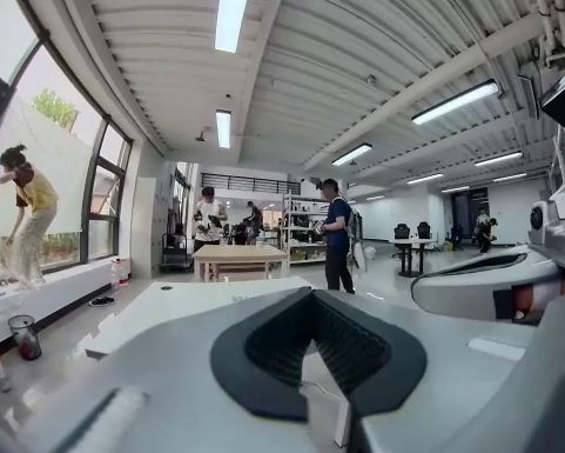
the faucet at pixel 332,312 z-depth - Not found.
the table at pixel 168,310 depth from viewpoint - 2 ft.
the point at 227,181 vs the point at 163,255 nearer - The point at 163,255.
